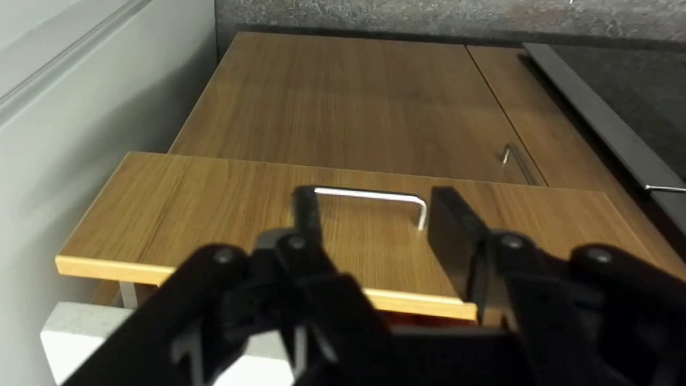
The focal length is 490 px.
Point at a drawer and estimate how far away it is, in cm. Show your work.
Location: (328, 102)
Endpoints: (205, 90), (505, 115)
Size in the image = √((505 - 205)² + (115 - 90)²) = 301 px
Physical size ≈ 44.8 cm
Distance from the camera = focal length · physical size / size in the image = 490 · 44.8 / 301 = 72.9 cm
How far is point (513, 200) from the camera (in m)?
0.42
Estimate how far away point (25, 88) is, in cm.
44.7
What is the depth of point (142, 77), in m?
0.71
